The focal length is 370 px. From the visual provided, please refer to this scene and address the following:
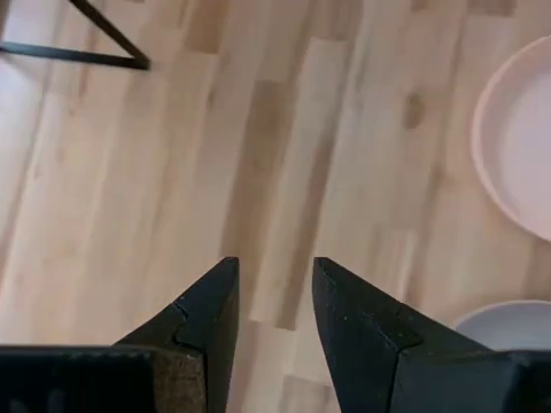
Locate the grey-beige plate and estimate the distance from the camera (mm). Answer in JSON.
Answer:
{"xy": [526, 327], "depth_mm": 332}

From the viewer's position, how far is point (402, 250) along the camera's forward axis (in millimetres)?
346

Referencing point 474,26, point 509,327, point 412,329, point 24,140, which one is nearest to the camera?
point 412,329

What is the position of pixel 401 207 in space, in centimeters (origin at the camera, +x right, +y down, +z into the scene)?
(11.4, 0.1, 34.9)

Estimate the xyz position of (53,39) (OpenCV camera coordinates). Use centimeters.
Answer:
(-24.3, -18.3, 38.8)

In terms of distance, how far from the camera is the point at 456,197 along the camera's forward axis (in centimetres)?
34.6

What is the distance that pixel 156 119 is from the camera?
14.67 inches

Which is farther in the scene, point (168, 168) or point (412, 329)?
point (168, 168)

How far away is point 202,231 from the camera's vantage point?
360mm

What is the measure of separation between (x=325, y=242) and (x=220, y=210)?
104 millimetres

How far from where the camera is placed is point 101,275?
0.364 m

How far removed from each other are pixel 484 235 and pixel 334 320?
1.005 ft

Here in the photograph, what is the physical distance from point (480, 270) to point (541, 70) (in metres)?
0.184

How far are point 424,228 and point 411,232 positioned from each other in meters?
0.011

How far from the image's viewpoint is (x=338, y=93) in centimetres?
36.1

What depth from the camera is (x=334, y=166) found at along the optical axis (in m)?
0.356

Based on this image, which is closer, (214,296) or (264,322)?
(214,296)

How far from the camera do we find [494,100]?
13.37 inches
